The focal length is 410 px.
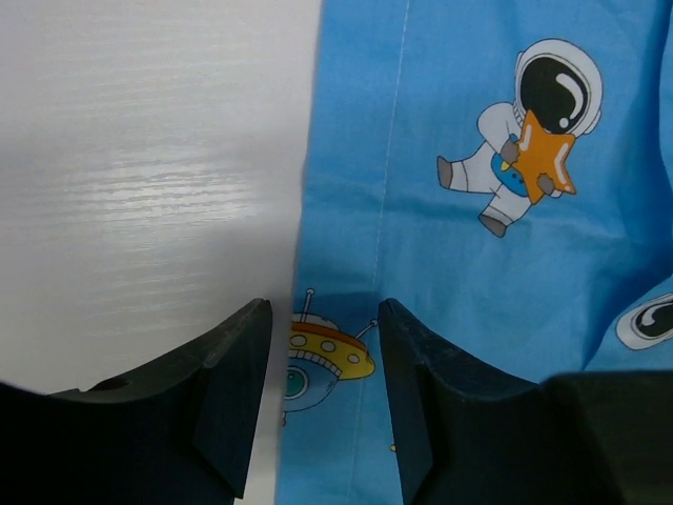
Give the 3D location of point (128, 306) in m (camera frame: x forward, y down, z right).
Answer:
(0.142, 0.017, -0.073)

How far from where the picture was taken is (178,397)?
69 millimetres

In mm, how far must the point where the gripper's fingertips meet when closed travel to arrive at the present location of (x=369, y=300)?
17

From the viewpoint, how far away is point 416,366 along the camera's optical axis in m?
0.084

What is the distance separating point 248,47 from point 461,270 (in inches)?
4.19

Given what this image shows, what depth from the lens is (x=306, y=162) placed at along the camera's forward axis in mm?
140

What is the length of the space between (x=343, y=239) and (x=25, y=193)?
4.13 inches

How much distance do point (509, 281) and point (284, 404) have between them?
3.82 inches

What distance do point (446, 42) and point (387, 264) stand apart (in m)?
0.078

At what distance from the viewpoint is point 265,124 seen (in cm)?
13.7

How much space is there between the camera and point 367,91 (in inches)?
5.43

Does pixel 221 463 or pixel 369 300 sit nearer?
pixel 221 463

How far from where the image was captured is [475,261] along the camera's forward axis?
0.501 feet

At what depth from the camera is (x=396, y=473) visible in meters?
0.166

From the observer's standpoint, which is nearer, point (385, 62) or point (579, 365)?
point (385, 62)

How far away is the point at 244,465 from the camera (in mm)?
113

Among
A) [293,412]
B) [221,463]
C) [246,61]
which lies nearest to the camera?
[221,463]

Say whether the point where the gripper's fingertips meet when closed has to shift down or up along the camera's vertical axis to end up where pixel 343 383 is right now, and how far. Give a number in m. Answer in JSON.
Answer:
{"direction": "down", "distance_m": 0.031}

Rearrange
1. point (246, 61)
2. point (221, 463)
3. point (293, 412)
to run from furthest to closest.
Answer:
point (293, 412) → point (246, 61) → point (221, 463)

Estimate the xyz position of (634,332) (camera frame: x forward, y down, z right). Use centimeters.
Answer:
(16.3, 3.0, 11.8)

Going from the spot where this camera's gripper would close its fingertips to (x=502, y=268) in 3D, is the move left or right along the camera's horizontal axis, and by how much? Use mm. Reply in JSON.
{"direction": "right", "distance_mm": 67}

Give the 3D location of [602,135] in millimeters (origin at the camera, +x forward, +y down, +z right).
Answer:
(150, -46, 97)

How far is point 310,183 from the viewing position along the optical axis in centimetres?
14.1

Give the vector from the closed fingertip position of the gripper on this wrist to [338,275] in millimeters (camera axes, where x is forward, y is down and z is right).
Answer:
(-2, -10, 5)

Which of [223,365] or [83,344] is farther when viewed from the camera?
[83,344]

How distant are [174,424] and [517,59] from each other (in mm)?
152

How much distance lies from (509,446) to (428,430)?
2.6cm
